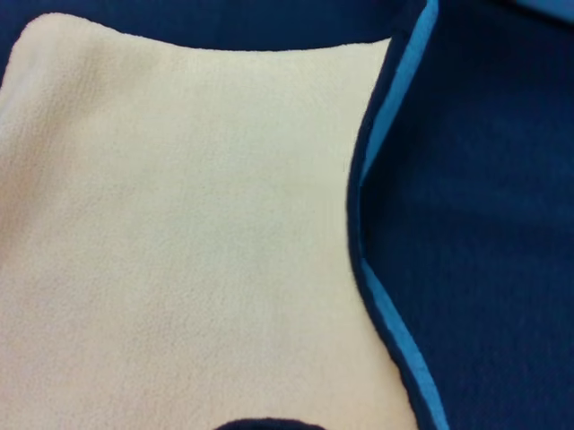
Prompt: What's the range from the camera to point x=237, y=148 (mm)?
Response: ~296 millimeters

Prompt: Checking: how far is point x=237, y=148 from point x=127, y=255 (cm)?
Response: ~8.4 centimeters

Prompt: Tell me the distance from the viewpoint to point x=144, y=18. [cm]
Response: ~34.1 centimeters

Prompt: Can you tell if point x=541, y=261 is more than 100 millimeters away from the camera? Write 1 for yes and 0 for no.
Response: 1

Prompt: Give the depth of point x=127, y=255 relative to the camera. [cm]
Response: ~25.4 centimeters

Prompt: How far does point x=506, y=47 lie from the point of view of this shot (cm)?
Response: ~39.1 centimeters

